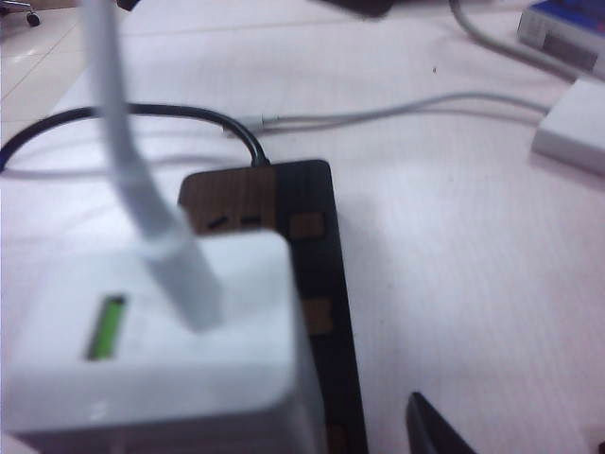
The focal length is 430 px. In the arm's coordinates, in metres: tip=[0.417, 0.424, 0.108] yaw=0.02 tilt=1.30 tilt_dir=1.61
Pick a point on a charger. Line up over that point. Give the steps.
Charger: at (162, 351)
Where the gripper would land: (267, 393)
Error right in the picture ≈ -0.014 m
Error up in the picture ≈ -0.004 m
Picture right, in the arm's axes = (cos(yaw), sin(yaw)) = (cos(0.02), sin(0.02)) = (1.000, 0.020)
Picture up, in the arm's axes = (-sin(yaw), cos(yaw)) = (-0.020, 1.000)
Move = error right × picture right + error up × picture up = -0.014 × (1.000, 0.020) + (-0.004) × (-0.020, 1.000) = (-0.014, -0.004) m
New position = tip + move = (0.417, 0.424) + (-0.014, -0.004) = (0.403, 0.420) m
Length of the move = √((-0.014)² + (-0.004)²) = 0.015 m
Lined up to begin with (within 0.02 m)? 0.015 < 0.02, so yes
